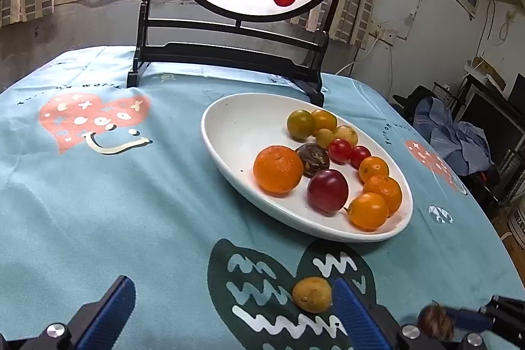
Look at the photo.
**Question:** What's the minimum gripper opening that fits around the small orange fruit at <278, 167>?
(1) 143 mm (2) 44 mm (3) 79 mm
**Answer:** (2) 44 mm

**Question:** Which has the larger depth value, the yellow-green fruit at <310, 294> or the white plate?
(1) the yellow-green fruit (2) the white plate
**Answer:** (2) the white plate

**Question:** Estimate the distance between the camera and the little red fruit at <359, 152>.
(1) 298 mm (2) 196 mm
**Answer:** (1) 298 mm

